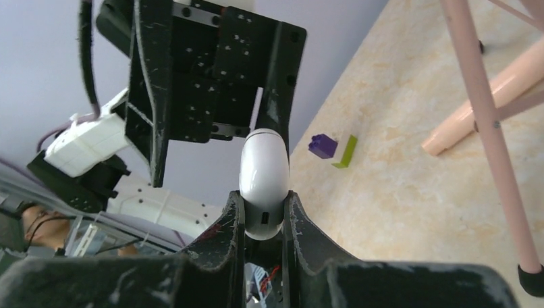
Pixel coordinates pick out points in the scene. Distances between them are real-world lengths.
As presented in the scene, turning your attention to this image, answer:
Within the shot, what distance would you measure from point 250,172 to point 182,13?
0.134 m

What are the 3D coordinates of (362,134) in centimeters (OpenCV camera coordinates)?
(17.8, -3.8, 57.2)

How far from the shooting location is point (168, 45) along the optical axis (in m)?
0.177

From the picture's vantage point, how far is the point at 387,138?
50.2 centimetres

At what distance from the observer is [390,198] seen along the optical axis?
0.429 m

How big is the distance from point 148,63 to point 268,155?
0.096 meters

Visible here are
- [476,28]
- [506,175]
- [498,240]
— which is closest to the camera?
[506,175]

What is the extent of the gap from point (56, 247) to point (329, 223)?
0.721m

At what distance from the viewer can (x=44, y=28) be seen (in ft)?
2.199

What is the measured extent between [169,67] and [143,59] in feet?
0.048

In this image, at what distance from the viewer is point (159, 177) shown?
0.154 meters

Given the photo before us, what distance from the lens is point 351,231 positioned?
46.7cm

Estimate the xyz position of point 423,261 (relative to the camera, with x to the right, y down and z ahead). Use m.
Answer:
(0.180, 0.127, 0.340)

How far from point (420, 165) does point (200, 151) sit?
58.9 cm

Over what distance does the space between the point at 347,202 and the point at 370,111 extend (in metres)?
0.200

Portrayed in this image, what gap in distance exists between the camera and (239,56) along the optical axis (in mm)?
216

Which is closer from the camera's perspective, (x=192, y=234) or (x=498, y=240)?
(x=498, y=240)

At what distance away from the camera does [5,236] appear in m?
0.715

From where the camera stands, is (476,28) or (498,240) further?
(476,28)

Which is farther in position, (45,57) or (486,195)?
(45,57)

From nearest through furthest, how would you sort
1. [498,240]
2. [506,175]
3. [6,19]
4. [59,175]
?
[506,175], [498,240], [59,175], [6,19]

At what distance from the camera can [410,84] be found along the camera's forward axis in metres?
0.518

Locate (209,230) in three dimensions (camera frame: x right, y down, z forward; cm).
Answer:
(-2.1, 2.5, 9.6)
